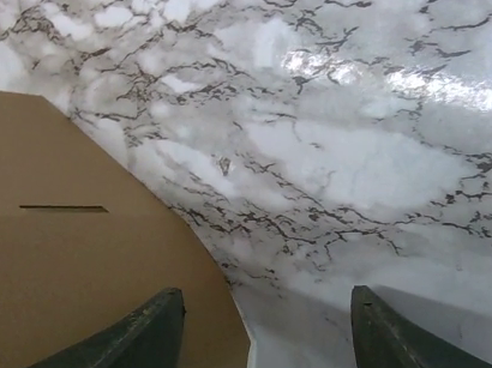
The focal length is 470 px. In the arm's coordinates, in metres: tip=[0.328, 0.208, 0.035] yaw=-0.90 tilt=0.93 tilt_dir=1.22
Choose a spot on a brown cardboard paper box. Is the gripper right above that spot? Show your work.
Brown cardboard paper box: at (31, 241)
Going straight down, the gripper lands at: (299, 285)
Error right in the image ≈ -0.049 m
Error up in the image ≈ 0.020 m
Image right, in the arm's axes = (cos(yaw), sin(yaw)) = (cos(-0.90), sin(-0.90)) = (0.622, -0.783)
Image up, in the arm's axes = (-sin(yaw), cos(yaw)) = (0.783, 0.622)
Move = error right × image right + error up × image up = -0.049 × (0.622, -0.783) + 0.020 × (0.783, 0.622) = (-0.015, 0.051) m
Goal = tip + move = (0.328, 0.208) + (-0.015, 0.051) = (0.313, 0.259) m
Length of the move = √((-0.015)² + 0.051²) = 0.053 m
Lined up (within 0.02 m)? 0.053 ≥ 0.02, so no
